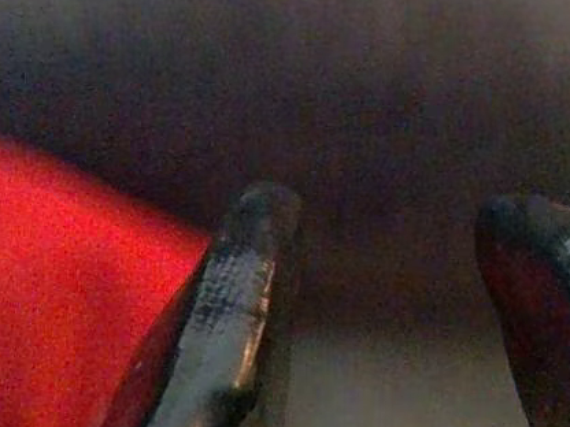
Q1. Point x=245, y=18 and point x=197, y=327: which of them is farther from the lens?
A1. point x=245, y=18

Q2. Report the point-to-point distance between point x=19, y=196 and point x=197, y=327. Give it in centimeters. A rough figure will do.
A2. ~16 cm

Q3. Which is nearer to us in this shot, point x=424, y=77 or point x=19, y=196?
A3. point x=19, y=196

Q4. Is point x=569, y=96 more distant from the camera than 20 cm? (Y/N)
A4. Y

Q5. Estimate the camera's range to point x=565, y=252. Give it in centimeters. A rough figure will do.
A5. ~7 cm

